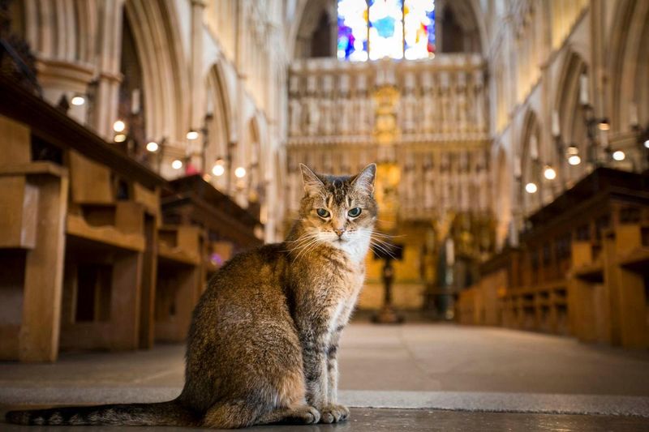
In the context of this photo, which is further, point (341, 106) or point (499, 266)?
point (341, 106)

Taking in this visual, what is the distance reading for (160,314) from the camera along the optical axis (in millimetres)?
6090

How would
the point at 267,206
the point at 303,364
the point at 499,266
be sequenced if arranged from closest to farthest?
the point at 303,364 → the point at 499,266 → the point at 267,206

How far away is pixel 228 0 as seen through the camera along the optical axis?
55.3 feet

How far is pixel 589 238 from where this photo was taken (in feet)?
28.0

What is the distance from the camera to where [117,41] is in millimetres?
10031

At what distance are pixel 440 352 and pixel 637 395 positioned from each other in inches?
102

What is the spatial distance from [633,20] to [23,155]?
1148 centimetres

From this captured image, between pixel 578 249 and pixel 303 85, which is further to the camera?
pixel 303 85

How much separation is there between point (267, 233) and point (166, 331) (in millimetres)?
15578

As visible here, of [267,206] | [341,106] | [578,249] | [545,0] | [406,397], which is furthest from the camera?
[341,106]

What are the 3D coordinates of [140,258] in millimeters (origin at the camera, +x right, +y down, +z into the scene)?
(-1317, 302, 4477)

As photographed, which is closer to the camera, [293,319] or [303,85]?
[293,319]

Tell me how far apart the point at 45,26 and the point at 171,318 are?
6.34m

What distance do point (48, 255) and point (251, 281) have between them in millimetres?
2075

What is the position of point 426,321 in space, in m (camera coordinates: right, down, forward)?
(2.65, 2.75, 16.27)

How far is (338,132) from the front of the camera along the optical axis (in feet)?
78.0

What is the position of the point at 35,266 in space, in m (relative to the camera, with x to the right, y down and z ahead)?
(-1.57, 0.27, 3.39)

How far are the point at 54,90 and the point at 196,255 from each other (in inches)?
202

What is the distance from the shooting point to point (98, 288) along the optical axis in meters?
5.04

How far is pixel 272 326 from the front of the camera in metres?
1.69

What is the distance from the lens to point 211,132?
17266mm

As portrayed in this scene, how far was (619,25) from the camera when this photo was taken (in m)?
11.9
